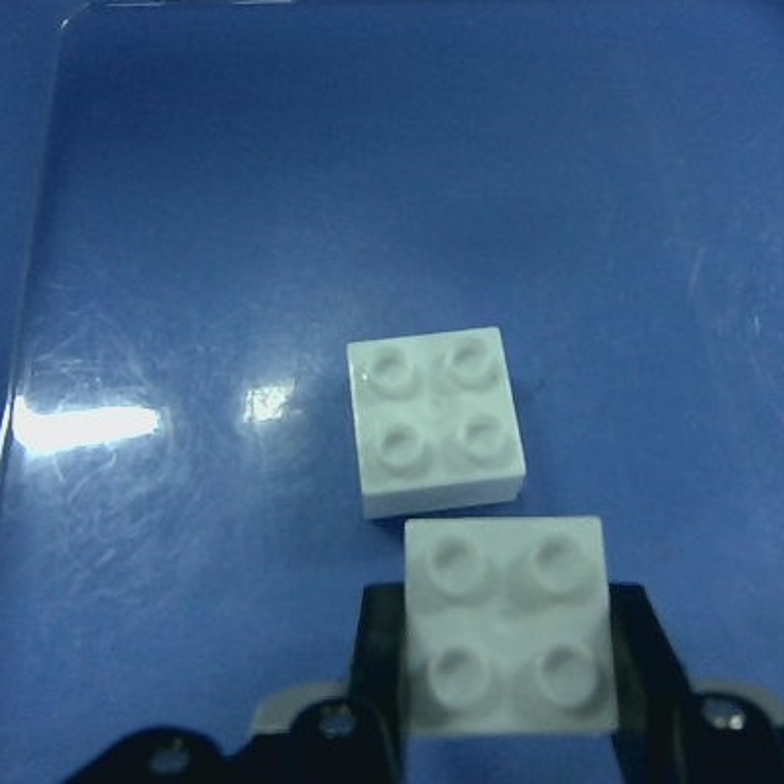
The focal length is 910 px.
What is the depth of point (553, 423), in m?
0.201
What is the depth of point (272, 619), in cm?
18.0
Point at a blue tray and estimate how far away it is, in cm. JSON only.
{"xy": [692, 120], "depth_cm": 24.1}
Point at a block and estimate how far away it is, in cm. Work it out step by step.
Location: (507, 616)
Edge pixels: (509, 520), (512, 734)
Size in pixels = √((512 − 509)² + (734 − 520)²) = 214 px
True size ≈ 3.2 cm
Depth = focal length × true size / size in pixels = 910 × 3.2 / 214 = 13.6 cm
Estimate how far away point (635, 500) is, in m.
0.194
